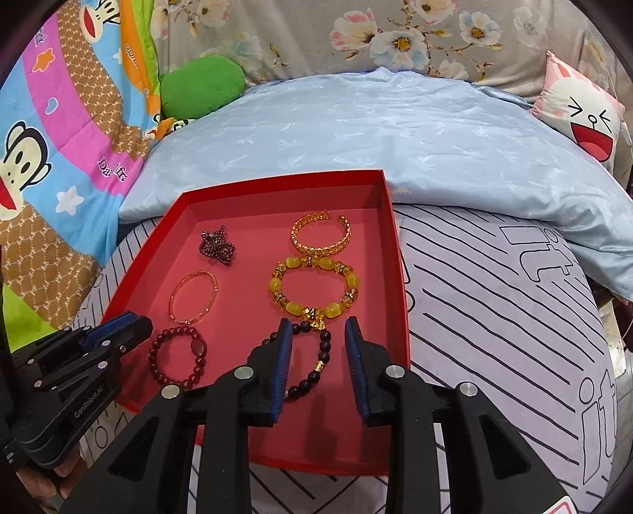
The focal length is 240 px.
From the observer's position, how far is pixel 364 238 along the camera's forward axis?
0.755 ft

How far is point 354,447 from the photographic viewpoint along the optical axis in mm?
118

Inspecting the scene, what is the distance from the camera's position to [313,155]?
0.296 meters

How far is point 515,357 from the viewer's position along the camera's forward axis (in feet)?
0.425

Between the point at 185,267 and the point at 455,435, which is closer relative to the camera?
the point at 455,435

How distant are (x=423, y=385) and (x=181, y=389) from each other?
0.081 m

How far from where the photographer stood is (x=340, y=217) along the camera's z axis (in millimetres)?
244

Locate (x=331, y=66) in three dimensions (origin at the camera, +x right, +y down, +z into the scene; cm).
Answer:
(5.2, -76.6, 70.6)

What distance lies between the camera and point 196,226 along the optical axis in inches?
11.42

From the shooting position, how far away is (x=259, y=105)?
573 millimetres

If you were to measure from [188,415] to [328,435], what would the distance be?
0.098 m

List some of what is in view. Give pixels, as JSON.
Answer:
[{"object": "black bracelet", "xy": [313, 356]}]

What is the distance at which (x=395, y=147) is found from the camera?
0.932ft

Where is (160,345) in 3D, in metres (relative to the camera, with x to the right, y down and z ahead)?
(-0.144, 0.073, 0.184)

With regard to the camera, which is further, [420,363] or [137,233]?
[137,233]

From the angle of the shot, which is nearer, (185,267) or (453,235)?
(453,235)

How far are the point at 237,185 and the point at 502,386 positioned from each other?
308 mm

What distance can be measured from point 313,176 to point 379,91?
0.532 m
